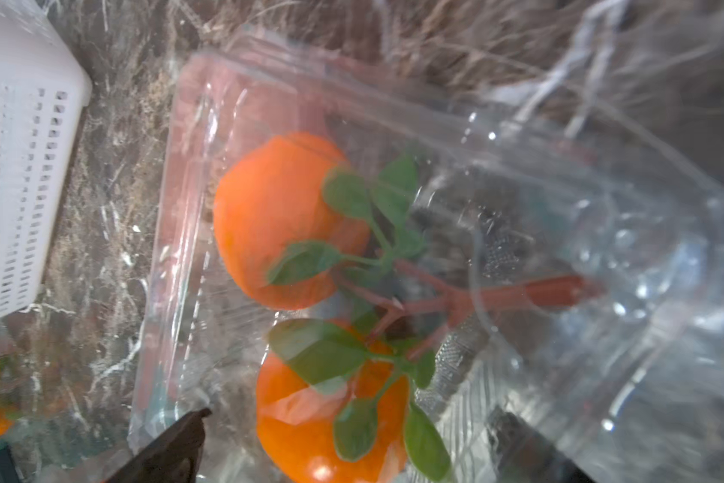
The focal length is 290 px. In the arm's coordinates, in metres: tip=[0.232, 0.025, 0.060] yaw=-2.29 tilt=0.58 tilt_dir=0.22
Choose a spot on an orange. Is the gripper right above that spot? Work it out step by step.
Orange: pixel (357, 478)
Spot straight below the gripper: (400, 357)
Error right in the image ≈ 0.002 m
Error up in the image ≈ -0.018 m
Image right, in the arm's axes = (cos(yaw), sin(yaw)) = (cos(-2.29), sin(-2.29)) = (-0.659, -0.752)
Image up, in the arm's axes = (-sin(yaw), cos(yaw)) = (0.752, -0.659)
Move = error right × image right + error up × image up = 0.002 × (-0.659, -0.752) + (-0.018) × (0.752, -0.659) = (-0.015, 0.010) m
Target = tip + move = (0.232, 0.025) + (-0.015, 0.010) = (0.217, 0.035) m
Length of the move = √((-0.015)² + 0.010²) = 0.018 m
Lined up (within 0.02 m)? 0.018 < 0.02, so yes
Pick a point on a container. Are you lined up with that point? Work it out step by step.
Container: pixel (518, 236)
Spot straight below the gripper: (400, 357)
Error right in the image ≈ 0.046 m
Error up in the image ≈ 0.057 m
Image right, in the arm's axes = (cos(yaw), sin(yaw)) = (cos(-2.29), sin(-2.29)) = (-0.659, -0.752)
Image up, in the arm's axes = (-sin(yaw), cos(yaw)) = (0.752, -0.659)
Move = error right × image right + error up × image up = 0.046 × (-0.659, -0.752) + 0.057 × (0.752, -0.659) = (0.013, -0.072) m
Target = tip + move = (0.232, 0.025) + (0.013, -0.072) = (0.245, -0.047) m
Length of the move = √(0.013² + (-0.072)²) = 0.073 m
Lined up (within 0.02 m)? 0.073 ≥ 0.02, so no
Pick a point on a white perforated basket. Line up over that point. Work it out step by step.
White perforated basket: pixel (14, 85)
Spot straight below the gripper: (400, 357)
Error right in the image ≈ -0.248 m
Error up in the image ≈ 0.145 m
Image right, in the arm's axes = (cos(yaw), sin(yaw)) = (cos(-2.29), sin(-2.29)) = (-0.659, -0.752)
Image up, in the arm's axes = (-sin(yaw), cos(yaw)) = (0.752, -0.659)
Move = error right × image right + error up × image up = -0.248 × (-0.659, -0.752) + 0.145 × (0.752, -0.659) = (0.272, 0.091) m
Target = tip + move = (0.232, 0.025) + (0.272, 0.091) = (0.504, 0.116) m
Length of the move = √(0.272² + 0.091²) = 0.287 m
Lined up to begin with (within 0.02 m)? 0.287 ≥ 0.02, so no
